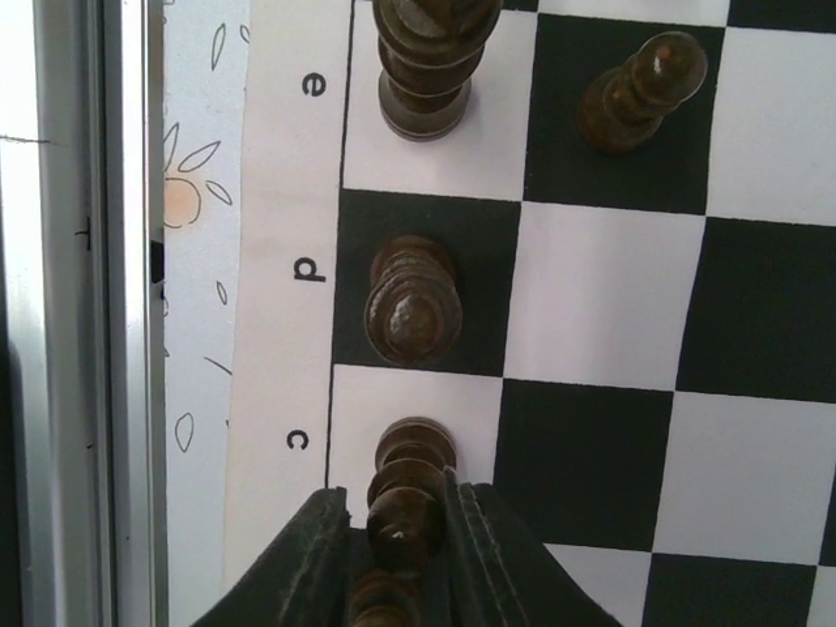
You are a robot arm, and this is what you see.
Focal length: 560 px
For the fingertips to be even with the board at [685, 388], the arm must advance 1.2 inches.
To line the gripper up with the board at [685, 388], it should move 2.3 inches to the right and 0.3 inches up.
The fingertips would draw even with the dark pawn at [642, 90] after a forward move of 1.0 inches.
Lining up the fingers on the dark pawn at [642, 90] means moving them 1.4 inches to the right and 2.6 inches up.
